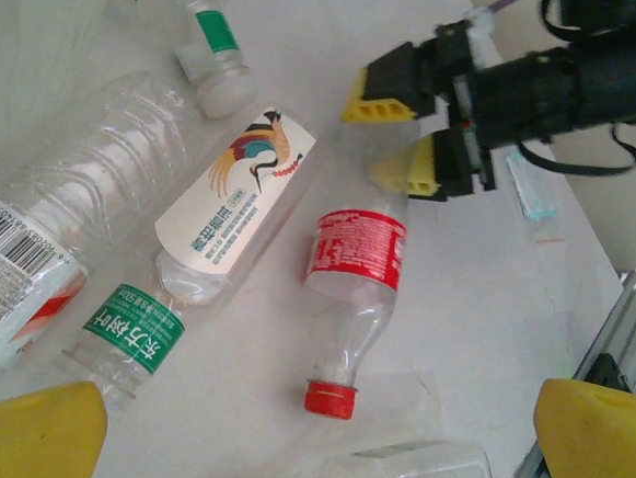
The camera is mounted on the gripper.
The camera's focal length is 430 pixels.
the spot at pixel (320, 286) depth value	27.8cm
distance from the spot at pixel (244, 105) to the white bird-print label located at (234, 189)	10.0cm
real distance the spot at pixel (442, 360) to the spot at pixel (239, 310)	19.1cm
